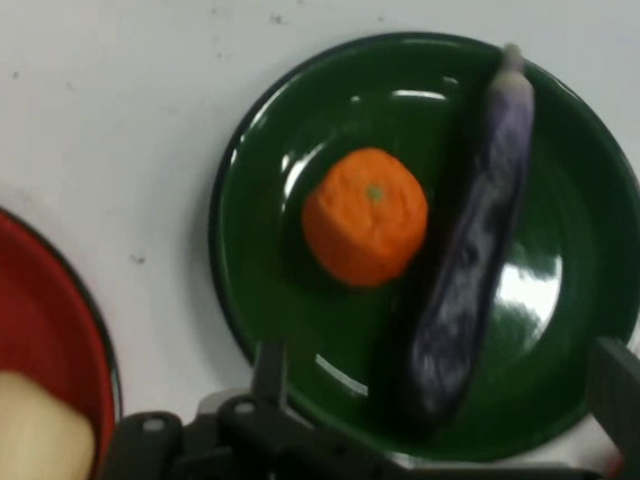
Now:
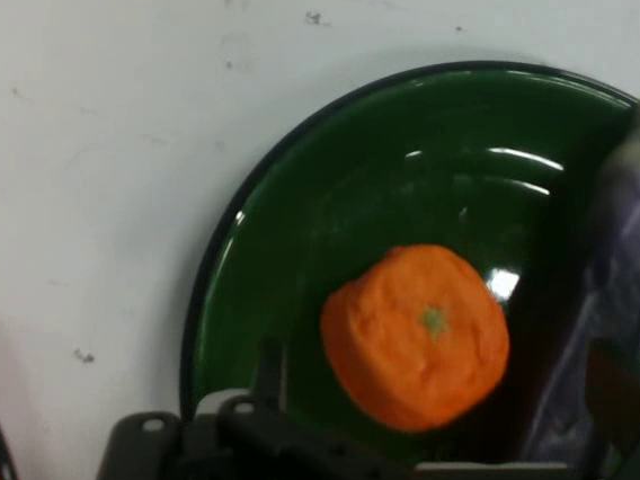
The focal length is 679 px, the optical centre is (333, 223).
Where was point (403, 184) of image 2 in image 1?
[351, 124]
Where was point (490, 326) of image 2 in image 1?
[413, 194]
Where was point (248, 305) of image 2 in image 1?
[249, 209]
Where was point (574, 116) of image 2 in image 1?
[463, 66]
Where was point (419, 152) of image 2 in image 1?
[358, 98]
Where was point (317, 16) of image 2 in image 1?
[278, 18]
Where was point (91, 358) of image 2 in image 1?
[142, 260]
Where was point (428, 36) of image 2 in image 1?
[359, 25]
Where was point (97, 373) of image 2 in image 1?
[148, 271]
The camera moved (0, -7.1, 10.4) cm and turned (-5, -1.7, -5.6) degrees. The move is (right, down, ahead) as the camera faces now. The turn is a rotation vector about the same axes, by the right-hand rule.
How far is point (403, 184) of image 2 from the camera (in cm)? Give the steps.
In image 1: (351, 124)
Lens distortion: small
Without the rotation = (351, 124) rotated by (5, 1.7, 5.6) degrees = (384, 66)
Shift in y = 66 - 184 = -118 px
Pixels from centre = 66 - 223 = -157 px
Depth = (focal length * move down - pixels from centre * move ahead) / shift = (679 * (-7.1) - (-157) * 10.4) / (-118) = (-4820.9 - (-1632.8)) / (-118) = -3188.1 / (-118) = 27.0 cm
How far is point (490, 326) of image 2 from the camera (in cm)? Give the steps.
In image 1: (413, 194)
Lens distortion: small
Without the rotation = (413, 194) rotated by (5, 1.7, 5.6) degrees = (440, 143)
Shift in y = 143 - 326 = -183 px
Pixels from centre = 143 - 223 = -80 px
Depth = (focal length * move down - pixels from centre * move ahead) / shift = (679 * (-7.1) - (-80) * 10.4) / (-183) = (-4820.9 - (-832)) / (-183) = -3988.9 / (-183) = 21.8 cm
